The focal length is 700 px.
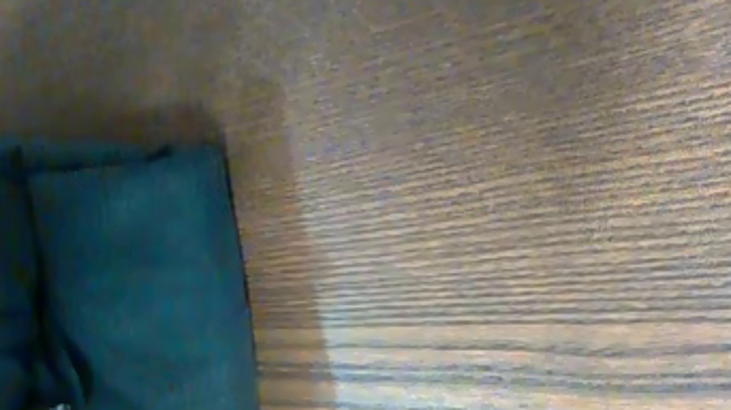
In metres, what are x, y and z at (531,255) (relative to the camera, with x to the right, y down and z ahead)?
(0.043, 0.013, 0.180)

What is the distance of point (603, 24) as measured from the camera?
0.516 ft

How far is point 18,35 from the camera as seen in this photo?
270 mm

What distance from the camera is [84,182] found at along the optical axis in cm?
22.1

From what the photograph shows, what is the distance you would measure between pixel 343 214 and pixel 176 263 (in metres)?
0.056

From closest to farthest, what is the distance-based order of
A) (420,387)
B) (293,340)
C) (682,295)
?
(682,295) < (420,387) < (293,340)

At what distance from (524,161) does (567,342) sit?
0.161ft

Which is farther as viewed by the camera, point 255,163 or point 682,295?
point 255,163

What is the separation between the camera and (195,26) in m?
0.222

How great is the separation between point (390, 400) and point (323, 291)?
0.128 ft

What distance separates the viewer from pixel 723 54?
14.6 centimetres

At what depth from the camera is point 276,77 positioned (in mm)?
210

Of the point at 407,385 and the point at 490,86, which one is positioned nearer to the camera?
the point at 490,86

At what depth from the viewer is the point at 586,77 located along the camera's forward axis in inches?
6.38

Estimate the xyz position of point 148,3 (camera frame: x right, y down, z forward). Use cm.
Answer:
(-7.1, -6.7, 23.1)

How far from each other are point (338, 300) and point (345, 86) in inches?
2.59

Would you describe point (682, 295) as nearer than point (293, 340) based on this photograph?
Yes

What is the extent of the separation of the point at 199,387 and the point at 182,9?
12.2cm

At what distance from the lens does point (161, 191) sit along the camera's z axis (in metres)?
0.218

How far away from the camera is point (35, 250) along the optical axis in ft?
0.755

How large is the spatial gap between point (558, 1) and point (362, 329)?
112mm

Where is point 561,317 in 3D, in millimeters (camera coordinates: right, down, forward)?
(51, 29, 179)

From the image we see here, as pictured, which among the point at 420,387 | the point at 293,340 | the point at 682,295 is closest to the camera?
the point at 682,295
